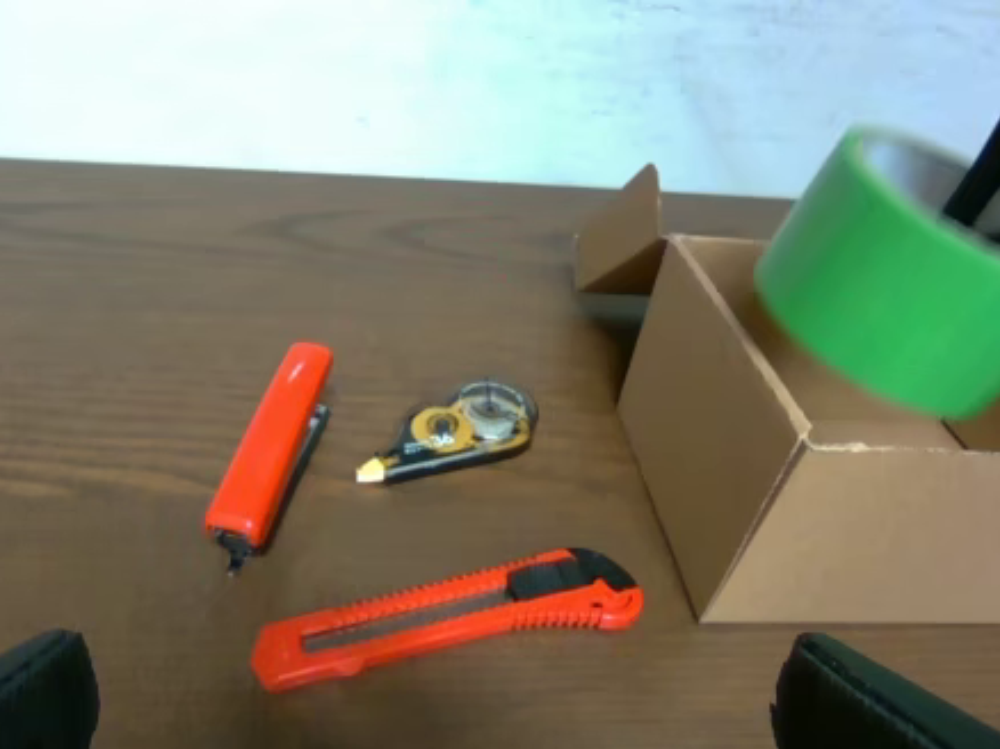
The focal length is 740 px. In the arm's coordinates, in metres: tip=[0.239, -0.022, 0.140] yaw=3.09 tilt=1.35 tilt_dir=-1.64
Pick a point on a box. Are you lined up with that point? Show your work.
Box: at (852, 512)
Spot straight below the gripper: below the picture
Offset right in the picture ≈ 0.147 m
Offset up in the picture ≈ 0.116 m
Picture right, in the arm's axes = (cos(yaw), sin(yaw)) = (cos(3.09), sin(3.09)) = (-0.999, 0.052)
Picture up, in the arm's axes = (-sin(yaw), cos(yaw)) = (-0.052, -0.999)
Move = offset right × picture right + offset up × picture up = 0.147 × (-0.999, 0.052) + 0.116 × (-0.052, -0.999) = (-0.153, -0.108) m
Goal = tip + move = (0.239, -0.022) + (-0.153, -0.108) = (0.086, -0.130) m
Distance to move = √((-0.153)² + (-0.108)²) = 0.187 m
Lined up (within 0.02 m)? 0.187 ≥ 0.02, so no
